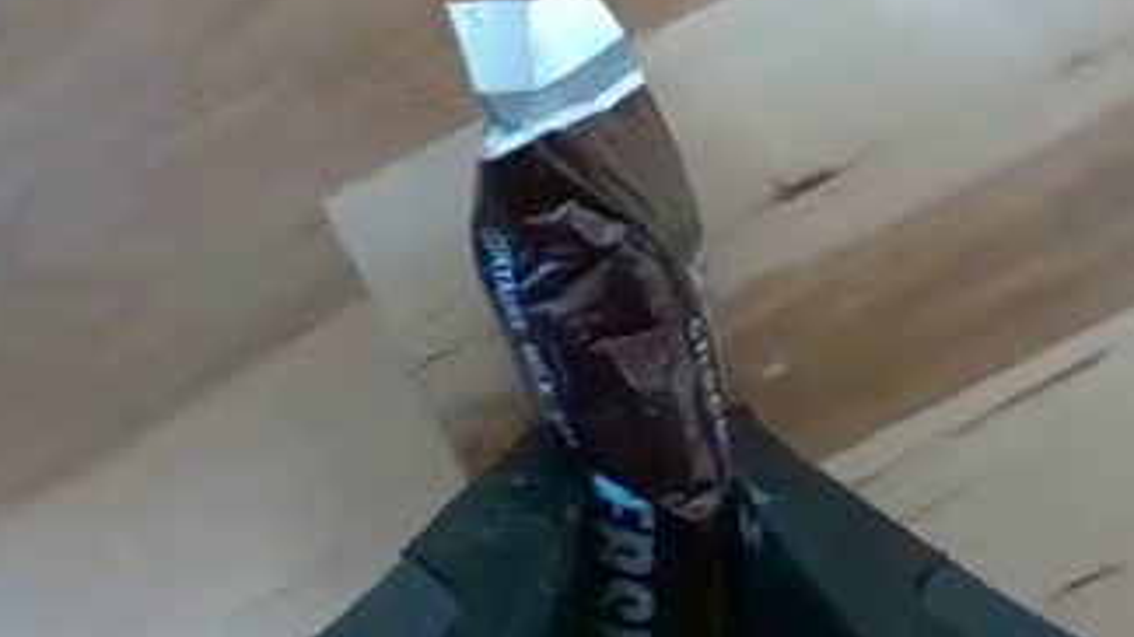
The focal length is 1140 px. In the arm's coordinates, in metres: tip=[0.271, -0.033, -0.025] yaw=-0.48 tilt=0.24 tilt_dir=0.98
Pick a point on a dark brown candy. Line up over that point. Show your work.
Dark brown candy: at (610, 386)
Where the gripper would land: (651, 473)
Error right in the image: about -0.006 m
Error up in the image: about 0.014 m
Image right, in the arm's axes = (cos(yaw), sin(yaw)) = (cos(-0.48), sin(-0.48)) = (0.887, -0.462)
Image up, in the arm's axes = (-sin(yaw), cos(yaw)) = (0.462, 0.887)
Move = error right * image right + error up * image up = -0.006 * (0.887, -0.462) + 0.014 * (0.462, 0.887) = (0.001, 0.015) m
Target = tip + move = (0.271, -0.033) + (0.001, 0.015) = (0.272, -0.018) m
Distance to move = sqrt(0.001^2 + 0.015^2) = 0.015 m
Lined up before moving (within 0.02 m)? 0.015 < 0.02, so yes
